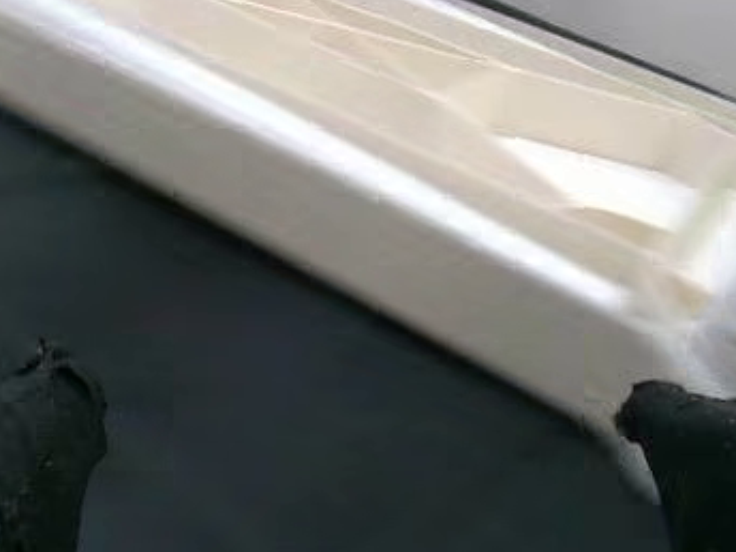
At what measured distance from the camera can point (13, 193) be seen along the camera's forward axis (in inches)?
10.31

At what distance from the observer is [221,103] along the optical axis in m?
0.28

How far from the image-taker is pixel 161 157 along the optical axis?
28.2cm

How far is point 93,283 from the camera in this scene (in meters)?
0.23

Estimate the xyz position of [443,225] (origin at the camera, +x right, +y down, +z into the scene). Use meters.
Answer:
(0.022, -0.014, 0.253)

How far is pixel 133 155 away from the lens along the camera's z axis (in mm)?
286

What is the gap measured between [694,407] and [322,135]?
0.660 ft

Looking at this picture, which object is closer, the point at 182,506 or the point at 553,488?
the point at 182,506

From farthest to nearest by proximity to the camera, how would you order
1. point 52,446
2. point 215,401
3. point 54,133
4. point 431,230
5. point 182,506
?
1. point 54,133
2. point 431,230
3. point 215,401
4. point 182,506
5. point 52,446

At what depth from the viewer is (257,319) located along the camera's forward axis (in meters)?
0.24

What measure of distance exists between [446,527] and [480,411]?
0.04m

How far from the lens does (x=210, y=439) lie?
0.629 feet

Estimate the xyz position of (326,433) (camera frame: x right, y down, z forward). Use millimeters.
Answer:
(-10, 37, 204)

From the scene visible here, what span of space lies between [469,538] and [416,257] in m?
0.09

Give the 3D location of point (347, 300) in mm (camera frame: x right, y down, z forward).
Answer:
(-6, 7, 260)

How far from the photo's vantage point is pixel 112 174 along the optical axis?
290 millimetres

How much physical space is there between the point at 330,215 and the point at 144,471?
0.359 ft

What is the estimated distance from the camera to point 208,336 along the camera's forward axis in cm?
22.5

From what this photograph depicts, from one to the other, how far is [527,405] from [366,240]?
0.07 m

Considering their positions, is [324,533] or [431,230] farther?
[431,230]

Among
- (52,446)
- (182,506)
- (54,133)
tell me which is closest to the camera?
(52,446)

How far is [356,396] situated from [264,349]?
28 millimetres

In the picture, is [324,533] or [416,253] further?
[416,253]
